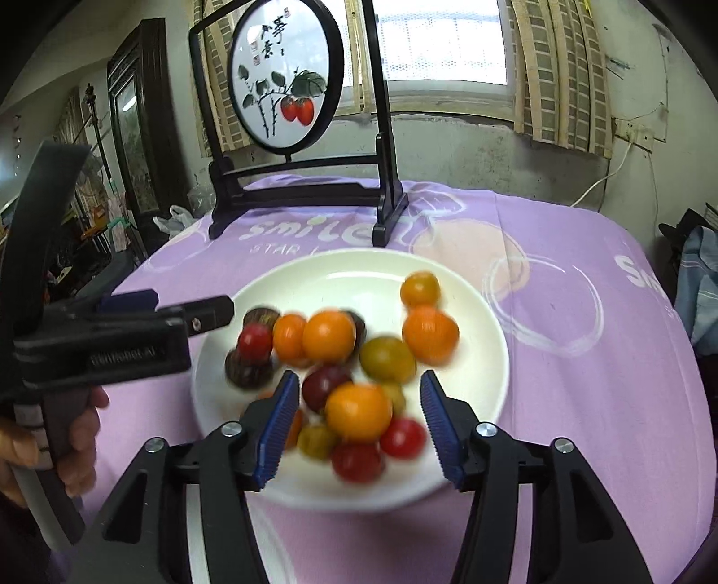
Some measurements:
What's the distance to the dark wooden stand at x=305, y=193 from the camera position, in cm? Approx. 44.0 cm.
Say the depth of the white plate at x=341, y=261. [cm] Approx. 30.1 cm.
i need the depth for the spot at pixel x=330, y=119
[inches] Approx. 12.1 in.
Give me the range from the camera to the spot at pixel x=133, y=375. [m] Approx. 0.076 m.
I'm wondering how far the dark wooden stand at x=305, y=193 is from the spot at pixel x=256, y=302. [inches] Approx. 9.9 in.
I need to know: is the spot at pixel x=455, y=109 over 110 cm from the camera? No.
